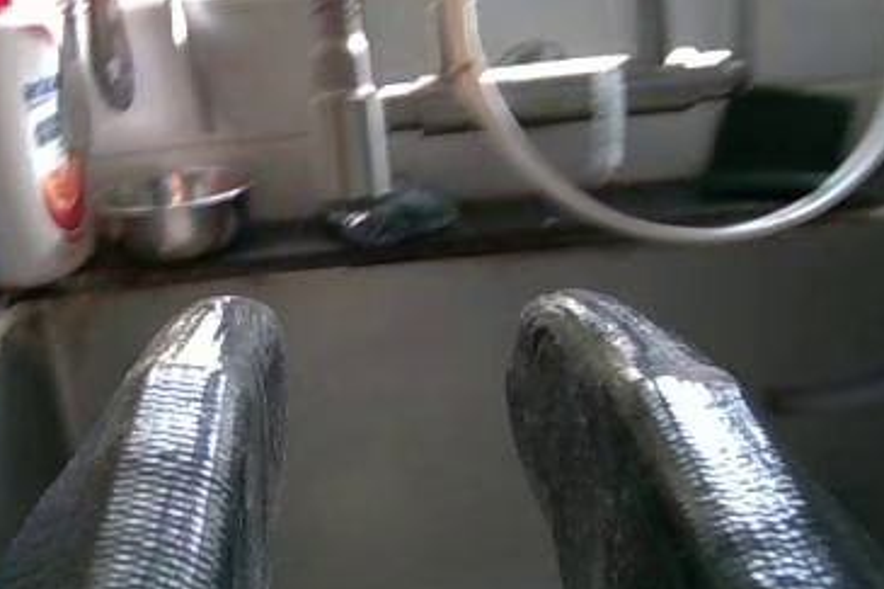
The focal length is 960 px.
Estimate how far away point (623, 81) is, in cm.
46.7
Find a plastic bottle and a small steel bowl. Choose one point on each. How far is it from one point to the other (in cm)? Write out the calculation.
Plastic bottle: at (18, 158), depth ≈ 47.4 cm
Small steel bowl: at (178, 216), depth ≈ 49.7 cm
Difference across the image ≈ 8.0 cm
Depth difference = 49.7 - 47.4 = 2.3 cm
Distance = √(difference across the image² + depth difference²) = √(8.0² + 2.3²) = 8.3 cm
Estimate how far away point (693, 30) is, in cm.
48.2
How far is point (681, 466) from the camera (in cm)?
6.5
